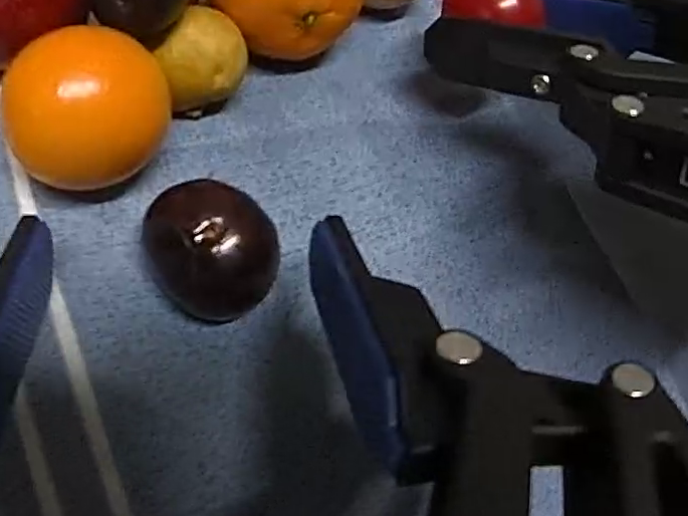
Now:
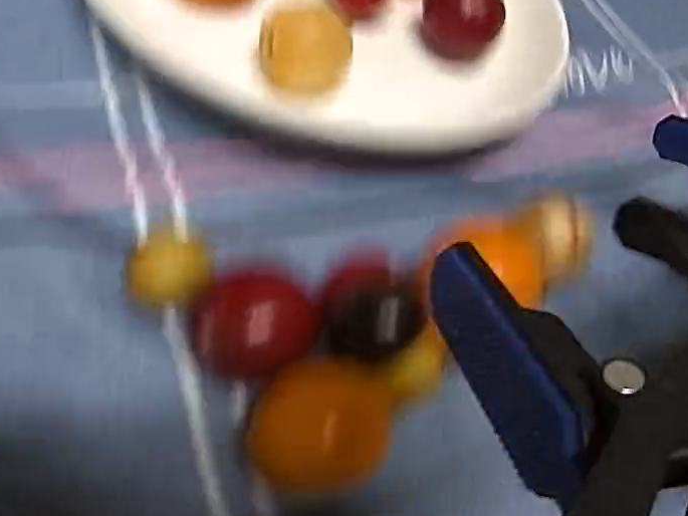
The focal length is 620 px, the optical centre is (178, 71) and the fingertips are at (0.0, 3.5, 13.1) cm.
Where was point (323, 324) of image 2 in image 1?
out of view
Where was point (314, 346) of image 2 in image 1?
[81, 16]
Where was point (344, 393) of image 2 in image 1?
[107, 57]
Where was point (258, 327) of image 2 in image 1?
out of view
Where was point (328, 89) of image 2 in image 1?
out of view
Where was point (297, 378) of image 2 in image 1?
[51, 42]
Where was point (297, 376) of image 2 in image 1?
[52, 41]
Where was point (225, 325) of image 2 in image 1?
out of view
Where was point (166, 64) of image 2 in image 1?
out of view
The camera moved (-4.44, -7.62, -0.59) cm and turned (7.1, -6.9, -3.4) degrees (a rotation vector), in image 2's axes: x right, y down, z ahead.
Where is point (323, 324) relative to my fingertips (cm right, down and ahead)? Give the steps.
Match in image 1: out of view, so can't triangulate
Depth ~ 16.0 cm
Right of the camera ~ 4.1 cm
Down from the camera ~ 7.1 cm
Offset = (right, down, depth) - fingertips = (4.1, 7.1, 16.0) - (0.0, 3.5, 13.1) = (4.1, 3.6, 2.9) cm
Would the fingertips close on that exact spot? no
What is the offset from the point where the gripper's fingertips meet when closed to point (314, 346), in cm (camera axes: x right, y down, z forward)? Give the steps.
Match in image 1: (81, 16)
Lens distortion: too large to triangulate
Depth ~ 15.8 cm
Right of the camera ~ 3.8 cm
Down from the camera ~ 7.7 cm
Offset = (right, down, depth) - fingertips = (3.8, 7.7, 15.8) - (0.0, 3.5, 13.1) = (3.8, 4.2, 2.7) cm
Would the fingertips close on that exact spot? no
